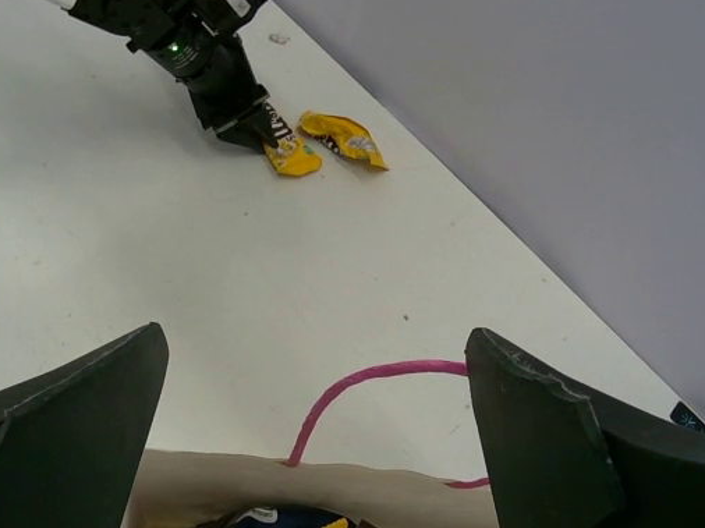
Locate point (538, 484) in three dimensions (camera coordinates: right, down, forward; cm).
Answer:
(3.4, 4.0, 9.8)

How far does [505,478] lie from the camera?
0.117 metres

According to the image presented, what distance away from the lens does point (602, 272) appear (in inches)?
26.11

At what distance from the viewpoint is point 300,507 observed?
30.0 centimetres

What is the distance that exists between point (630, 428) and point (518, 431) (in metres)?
0.030

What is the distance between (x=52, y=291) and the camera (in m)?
0.503

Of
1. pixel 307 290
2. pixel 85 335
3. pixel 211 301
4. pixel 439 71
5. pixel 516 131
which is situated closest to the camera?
pixel 85 335

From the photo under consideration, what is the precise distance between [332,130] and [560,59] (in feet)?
0.888

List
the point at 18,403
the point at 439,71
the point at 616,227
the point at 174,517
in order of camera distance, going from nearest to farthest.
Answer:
the point at 18,403 → the point at 174,517 → the point at 616,227 → the point at 439,71

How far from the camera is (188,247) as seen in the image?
57.1cm

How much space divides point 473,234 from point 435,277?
9.6 centimetres

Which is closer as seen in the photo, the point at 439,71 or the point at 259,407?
the point at 259,407

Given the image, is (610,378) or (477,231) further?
(477,231)

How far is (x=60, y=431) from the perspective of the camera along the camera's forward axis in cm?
9.1

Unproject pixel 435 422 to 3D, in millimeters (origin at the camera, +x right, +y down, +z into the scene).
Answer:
(82, 158, 540)

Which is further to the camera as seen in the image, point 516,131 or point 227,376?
point 516,131

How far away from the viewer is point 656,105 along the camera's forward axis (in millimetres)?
542

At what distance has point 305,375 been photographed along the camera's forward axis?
52.9 cm

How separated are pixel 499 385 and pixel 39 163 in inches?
23.59

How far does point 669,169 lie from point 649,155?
0.077 ft

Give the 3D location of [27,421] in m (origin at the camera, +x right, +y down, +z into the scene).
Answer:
(-0.050, 0.024, 0.082)

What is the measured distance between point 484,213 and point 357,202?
17.6cm

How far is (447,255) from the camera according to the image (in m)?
0.668
